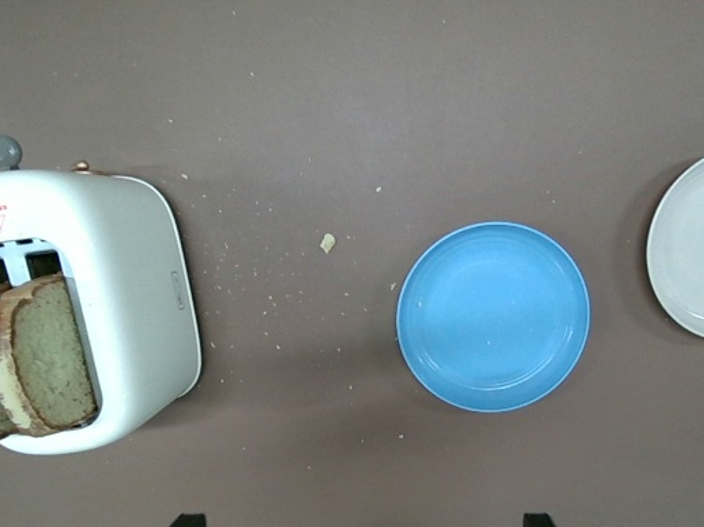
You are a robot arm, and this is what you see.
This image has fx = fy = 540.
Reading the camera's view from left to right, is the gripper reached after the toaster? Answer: Yes.
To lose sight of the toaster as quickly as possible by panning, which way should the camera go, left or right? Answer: Right.
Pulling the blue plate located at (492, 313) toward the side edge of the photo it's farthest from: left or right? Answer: Left.
